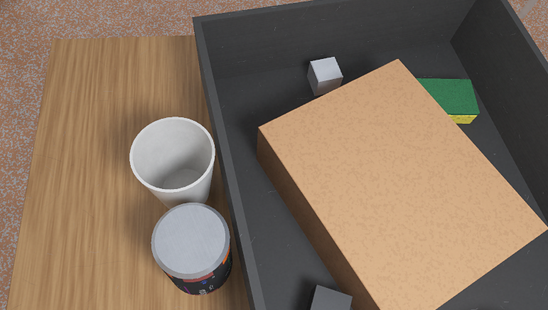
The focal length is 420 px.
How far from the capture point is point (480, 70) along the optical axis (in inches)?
24.10

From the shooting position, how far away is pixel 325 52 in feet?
2.03

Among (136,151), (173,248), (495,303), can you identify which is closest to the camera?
(173,248)

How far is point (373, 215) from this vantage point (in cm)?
44.3

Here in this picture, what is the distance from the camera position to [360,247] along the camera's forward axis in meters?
0.43

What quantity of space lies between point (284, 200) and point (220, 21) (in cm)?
23.0

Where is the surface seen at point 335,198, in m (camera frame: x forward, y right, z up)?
(0.448, 0.065, -0.046)

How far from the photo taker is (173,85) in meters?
0.60

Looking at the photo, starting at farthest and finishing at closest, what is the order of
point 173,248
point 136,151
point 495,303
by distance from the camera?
point 495,303
point 136,151
point 173,248

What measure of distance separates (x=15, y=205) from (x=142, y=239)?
919mm

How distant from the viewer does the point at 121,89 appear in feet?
1.95

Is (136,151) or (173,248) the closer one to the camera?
(173,248)

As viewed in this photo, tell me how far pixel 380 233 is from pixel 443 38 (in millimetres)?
375

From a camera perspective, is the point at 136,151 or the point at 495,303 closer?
the point at 136,151

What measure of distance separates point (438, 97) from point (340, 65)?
14.5cm

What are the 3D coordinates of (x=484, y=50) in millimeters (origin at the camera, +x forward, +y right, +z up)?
(598, 294, 145)

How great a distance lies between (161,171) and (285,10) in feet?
0.82

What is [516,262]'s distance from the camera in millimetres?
518

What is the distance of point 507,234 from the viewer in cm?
44.3

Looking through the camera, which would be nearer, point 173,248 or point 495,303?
point 173,248

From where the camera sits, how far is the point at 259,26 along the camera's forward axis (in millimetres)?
535

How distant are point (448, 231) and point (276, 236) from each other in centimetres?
19.2

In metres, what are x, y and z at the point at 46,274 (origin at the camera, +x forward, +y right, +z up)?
(0.478, -0.259, -0.137)
